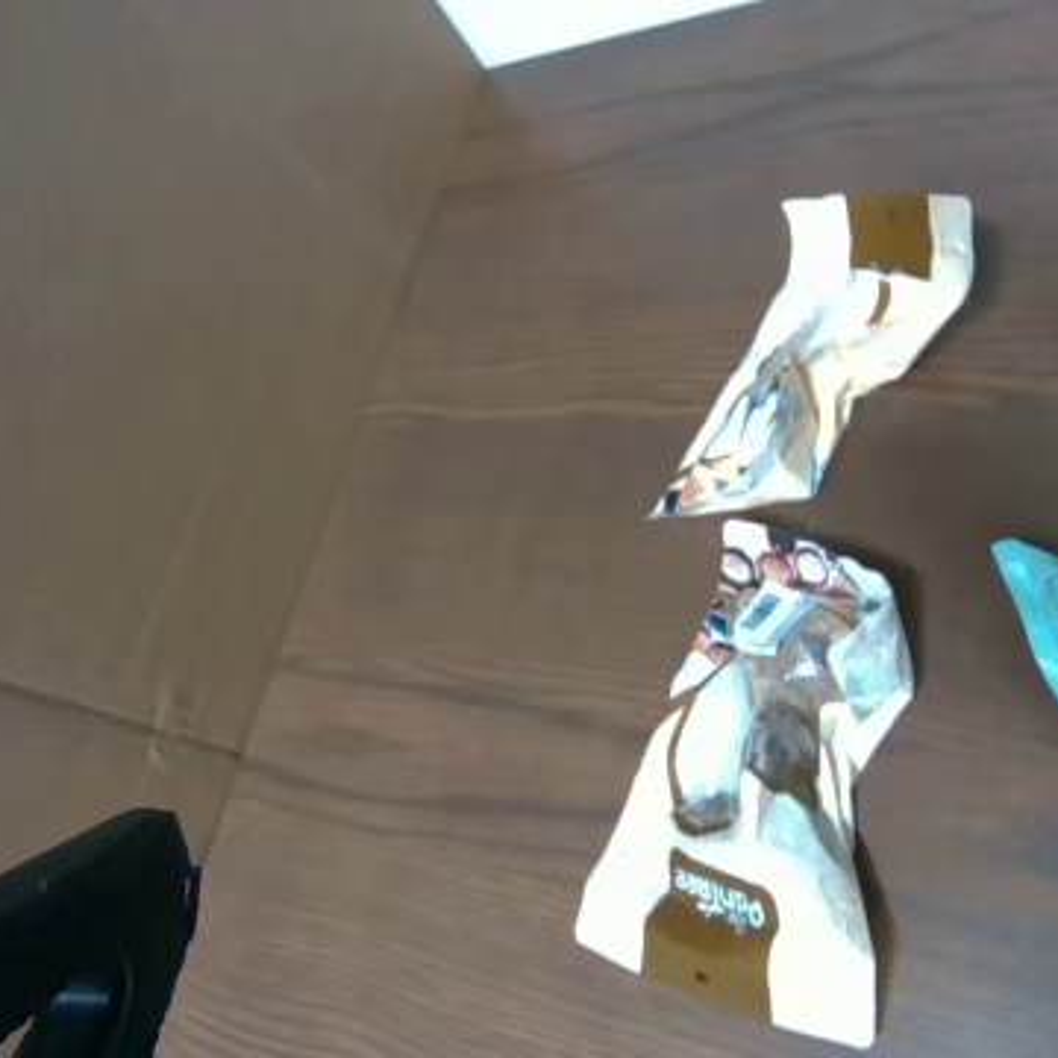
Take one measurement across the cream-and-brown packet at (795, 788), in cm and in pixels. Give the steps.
Actual size: about 20.1 cm
Endpoints: (715, 999), (878, 574)
Size in pixels = sqrt((878 - 715)^2 + (999 - 574)^2) = 455 px
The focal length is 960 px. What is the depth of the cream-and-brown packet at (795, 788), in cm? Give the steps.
Depth = focal length * actual size / size in pixels = 960 * 20.1 / 455 = 42.4 cm
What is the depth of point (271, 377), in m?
0.641
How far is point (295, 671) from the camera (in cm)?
63.6
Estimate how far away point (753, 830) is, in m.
0.407
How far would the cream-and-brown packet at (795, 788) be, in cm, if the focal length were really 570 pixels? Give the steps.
Depth = focal length * actual size / size in pixels = 570 * 20.1 / 455 = 25.2 cm
